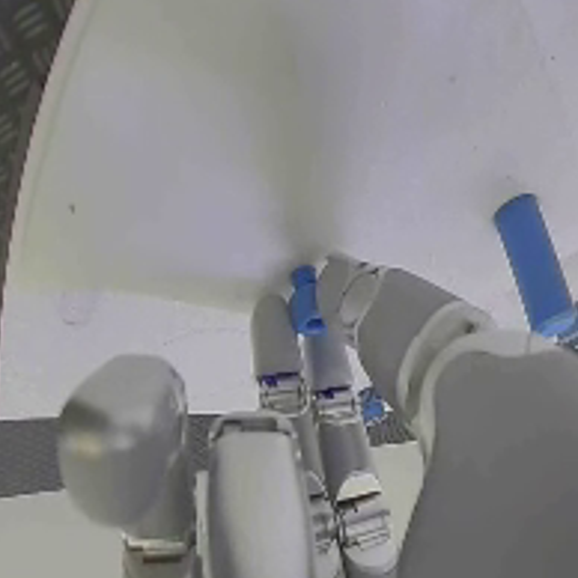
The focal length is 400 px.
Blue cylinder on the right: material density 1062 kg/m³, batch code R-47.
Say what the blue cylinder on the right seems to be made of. It seems to be made of plastic.
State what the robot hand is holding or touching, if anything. It appears to be holding a small blue piece between its thumb and fingers.
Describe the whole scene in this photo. A grey robotic hand with jointed fingers reaches over a pale, smooth surface. A small blue piece sits between its fingertips, and a longer blue cylinder lies off to the right. Dark textured material shows at the upper left and along the lower left.
Estimate the camera's range to the surface at column 394, row 75. Give it in millimetres. Just the number. 92
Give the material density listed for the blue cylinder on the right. The listed material density is 1062 kg/m³.
camera to the small blue peg at column 305, row 299 distance pls
Give it in millimetres. Just the number. 132
